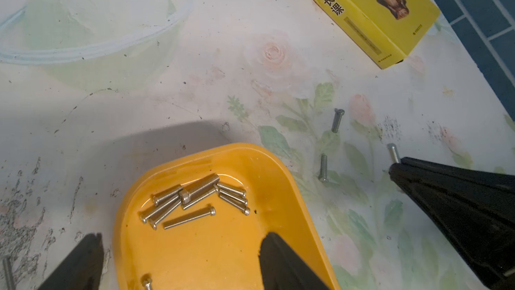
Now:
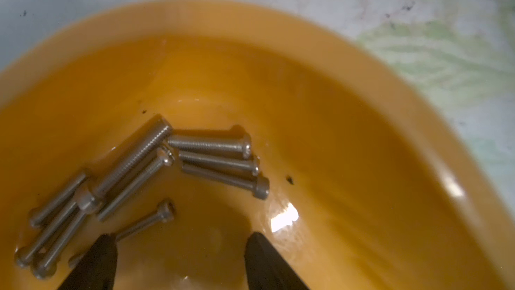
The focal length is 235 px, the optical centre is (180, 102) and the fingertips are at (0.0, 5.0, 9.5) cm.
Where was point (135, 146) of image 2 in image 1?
[204, 181]
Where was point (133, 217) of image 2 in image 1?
[195, 211]
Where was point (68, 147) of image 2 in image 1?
[176, 174]
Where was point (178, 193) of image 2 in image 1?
[215, 206]
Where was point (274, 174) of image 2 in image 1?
[251, 207]
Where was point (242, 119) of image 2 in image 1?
[242, 184]
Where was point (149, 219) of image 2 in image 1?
[205, 213]
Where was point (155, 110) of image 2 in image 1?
[214, 170]
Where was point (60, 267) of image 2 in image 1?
[159, 225]
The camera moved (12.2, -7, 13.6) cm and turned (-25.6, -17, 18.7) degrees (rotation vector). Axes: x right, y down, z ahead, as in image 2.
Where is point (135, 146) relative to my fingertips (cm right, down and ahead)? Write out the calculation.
Match in image 1: (204, 181)
Lens distortion: small
Without the rotation = (204, 181) rotated by (25.6, 17, -18.7) degrees = (285, 52)
Parallax in x = 285 - 135 = 150 px
Pixels from centre = 285 - 180 = 105 px
Depth = (focal length · move right - pixels from centre · move ahead) / parallax = (235 · 12.2 - 105 · 13.6) / 150 = (2867 - 1428) / 150 = 1439 / 150 = 9.6 cm
Right of the camera = (x - centre x) · depth / focal length = (135 - 180) · 9.6 / 235 = -1.8 cm
Down from the camera = (y - centre y) · depth / focal length = (146 - 102) · 9.6 / 235 = 1.8 cm
Offset = (right, down, depth) - fingertips = (-1.8, 1.8, 9.6) - (0.0, 5.0, 9.5) = (-1.8, -3.2, 0.1) cm
Is that point where the fingertips would close? no
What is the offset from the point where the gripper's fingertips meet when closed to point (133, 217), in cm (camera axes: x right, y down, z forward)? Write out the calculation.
Match in image 1: (195, 211)
Lens distortion: small
Without the rotation = (195, 211) rotated by (25.6, 17, -18.7) degrees = (281, 82)
Parallax in x = 281 - 133 = 148 px
Pixels from centre = 281 - 180 = 101 px
Depth = (focal length · move right - pixels from centre · move ahead) / parallax = (235 · 12.2 - 101 · 13.6) / 148 = (2867 - 1373.6) / 148 = 1493.4 / 148 = 10.1 cm
Right of the camera ≈ -2.0 cm
Down from the camera ≈ 4.6 cm
Offset = (right, down, depth) - fingertips = (-2.0, 4.6, 10.1) - (0.0, 5.0, 9.5) = (-2.0, -0.4, 0.6) cm
Is that point where the fingertips would close? maybe
